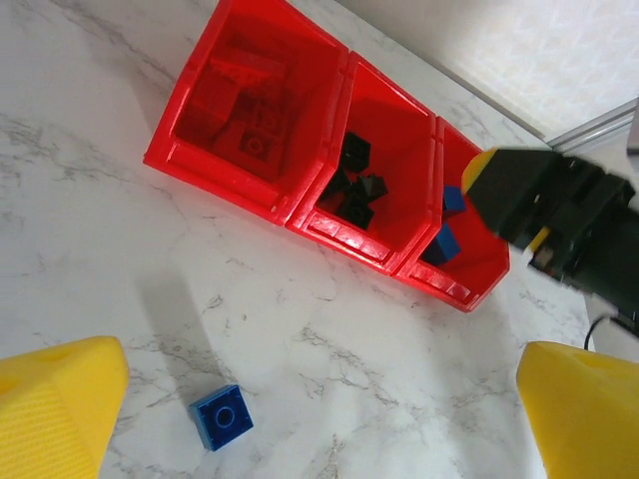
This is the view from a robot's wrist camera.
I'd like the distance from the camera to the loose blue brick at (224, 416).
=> 26.9 centimeters
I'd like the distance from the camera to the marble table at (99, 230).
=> 27.6 centimeters
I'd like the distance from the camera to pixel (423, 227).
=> 36.1 centimeters
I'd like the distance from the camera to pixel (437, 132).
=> 41.2 centimeters
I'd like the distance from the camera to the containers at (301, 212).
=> 32.4 centimeters
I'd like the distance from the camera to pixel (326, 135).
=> 31.7 centimeters
